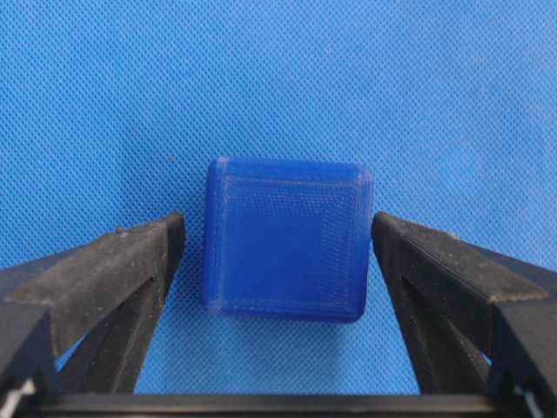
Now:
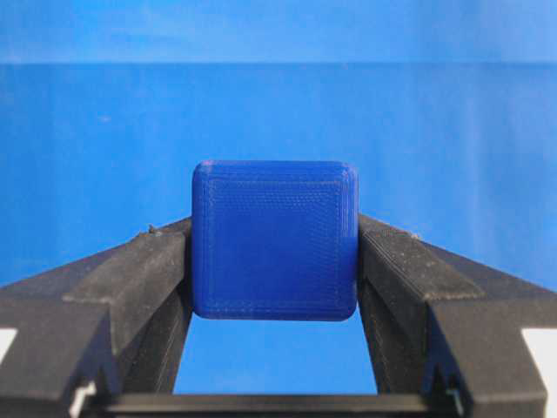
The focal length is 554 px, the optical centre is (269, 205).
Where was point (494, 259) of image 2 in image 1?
out of view
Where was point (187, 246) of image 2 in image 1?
on the gripper
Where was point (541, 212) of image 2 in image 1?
out of view
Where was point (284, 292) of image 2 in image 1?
moved
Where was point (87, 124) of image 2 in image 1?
out of view
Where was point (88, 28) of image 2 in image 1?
out of view
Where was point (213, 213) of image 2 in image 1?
moved
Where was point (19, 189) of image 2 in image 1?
out of view
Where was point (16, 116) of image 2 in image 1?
out of view
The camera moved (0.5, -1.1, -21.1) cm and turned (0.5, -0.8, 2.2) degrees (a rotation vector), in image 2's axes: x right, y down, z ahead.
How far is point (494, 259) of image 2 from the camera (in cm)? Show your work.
Match in image 1: out of view, so can't triangulate
Depth ≈ 38.0 cm
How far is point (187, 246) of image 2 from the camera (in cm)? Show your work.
Match in image 1: it moves with the camera, so can't triangulate
Depth ≈ 13.8 cm
